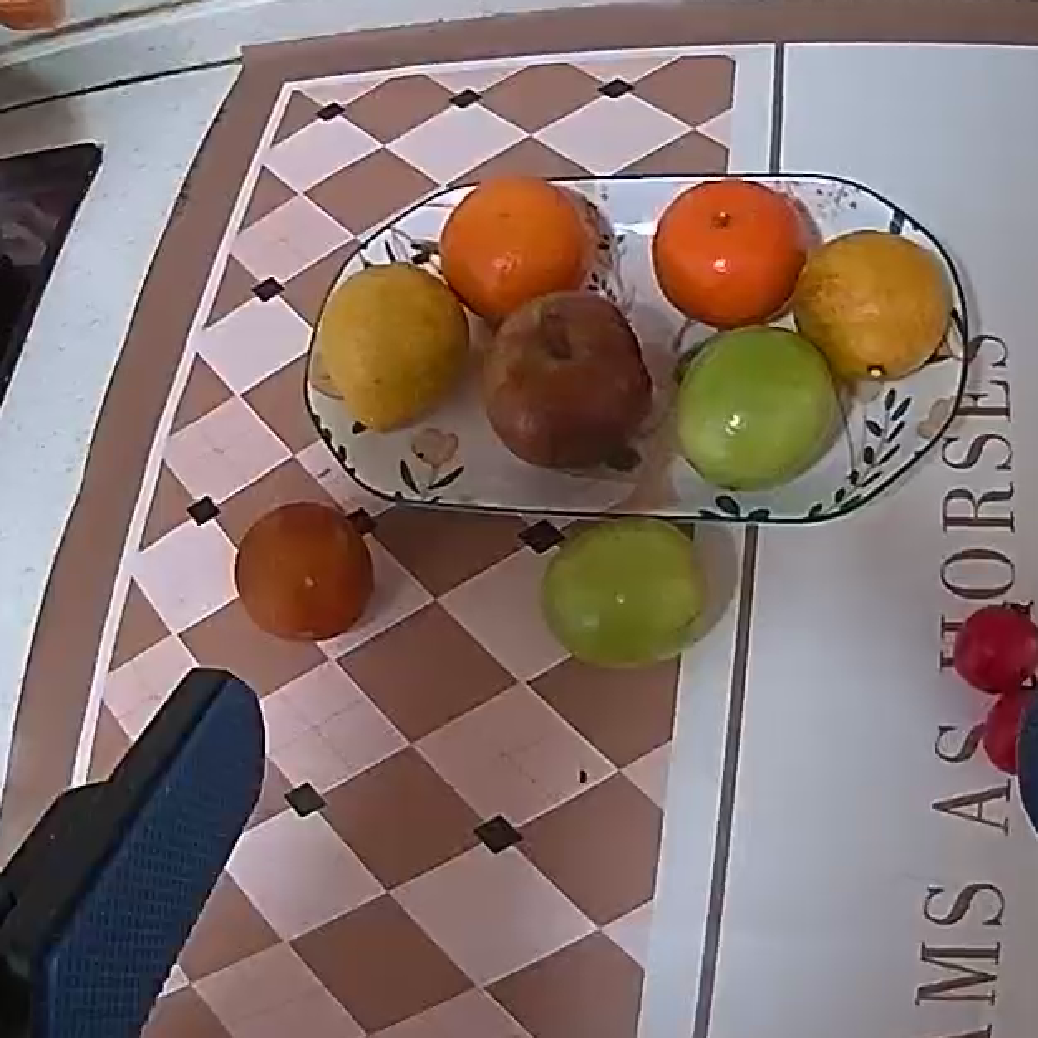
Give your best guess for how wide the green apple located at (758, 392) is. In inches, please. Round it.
2

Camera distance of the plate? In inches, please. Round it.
17

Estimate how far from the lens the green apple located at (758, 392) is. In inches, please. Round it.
14

